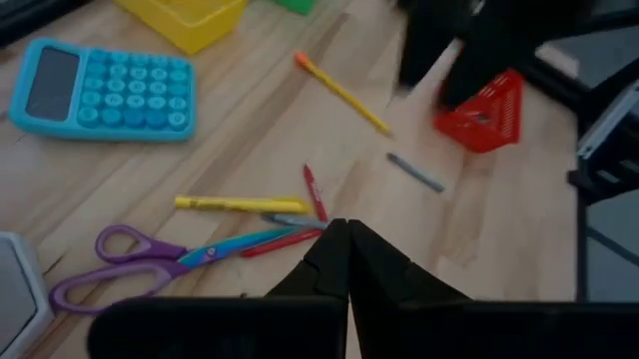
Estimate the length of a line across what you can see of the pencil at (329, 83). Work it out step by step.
Actual size ~ 17.7 cm
Opposite edges: (296, 54), (391, 136)
Apparent size = sqrt((391 - 296)**2 + (136 - 54)**2) = 125 px
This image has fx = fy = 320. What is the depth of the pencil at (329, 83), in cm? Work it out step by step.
Depth = focal length * actual size / apparent size = 320 * 17.7 / 125 = 45.3 cm
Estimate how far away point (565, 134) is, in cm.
58.1
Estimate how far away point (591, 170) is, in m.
0.678
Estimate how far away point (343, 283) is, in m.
0.065
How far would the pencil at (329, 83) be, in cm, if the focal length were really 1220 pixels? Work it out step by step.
Depth = focal length * actual size / apparent size = 1220 * 17.7 / 125 = 172.8 cm
